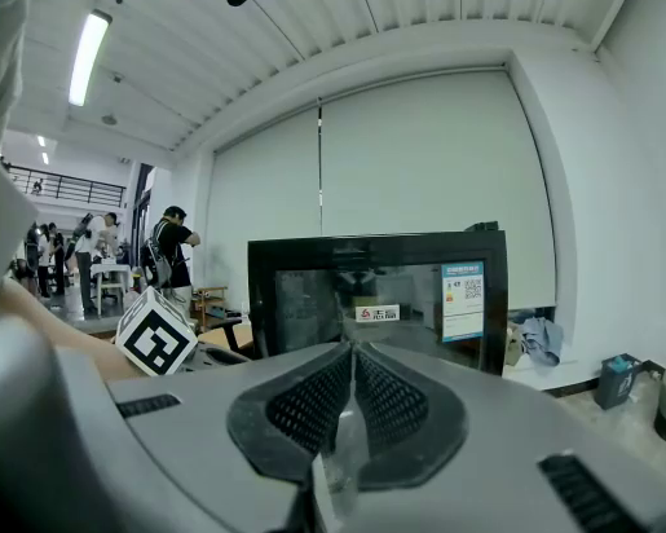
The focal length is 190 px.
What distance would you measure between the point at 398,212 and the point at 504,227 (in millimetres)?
755

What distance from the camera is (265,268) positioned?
0.294 metres

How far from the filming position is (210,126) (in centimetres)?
202.8

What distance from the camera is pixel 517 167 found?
884 mm

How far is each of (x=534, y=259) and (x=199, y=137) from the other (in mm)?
3920

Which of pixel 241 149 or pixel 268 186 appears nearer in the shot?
pixel 268 186

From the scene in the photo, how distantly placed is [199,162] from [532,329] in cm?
385.9

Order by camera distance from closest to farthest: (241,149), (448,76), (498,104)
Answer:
(498,104)
(448,76)
(241,149)

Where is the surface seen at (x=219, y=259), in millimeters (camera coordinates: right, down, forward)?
(-1393, -66, 2257)

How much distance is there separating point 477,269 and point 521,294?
4.196 ft

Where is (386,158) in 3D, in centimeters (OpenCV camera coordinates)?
(39.6, -83.3, 132.4)

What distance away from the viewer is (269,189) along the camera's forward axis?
185.6cm

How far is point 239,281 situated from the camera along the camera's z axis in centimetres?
208.6

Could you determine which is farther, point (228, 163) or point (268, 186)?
point (228, 163)

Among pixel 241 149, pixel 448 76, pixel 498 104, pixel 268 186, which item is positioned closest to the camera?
pixel 498 104

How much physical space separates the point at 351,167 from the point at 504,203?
119.7 cm

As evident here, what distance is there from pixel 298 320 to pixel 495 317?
30.0 centimetres

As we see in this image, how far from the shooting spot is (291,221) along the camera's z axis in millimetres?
1741

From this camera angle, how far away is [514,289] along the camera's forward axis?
98.0cm

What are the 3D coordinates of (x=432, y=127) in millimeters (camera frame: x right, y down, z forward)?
(735, -1052, 1135)

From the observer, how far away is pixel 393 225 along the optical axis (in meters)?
1.337

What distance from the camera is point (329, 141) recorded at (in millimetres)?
1542
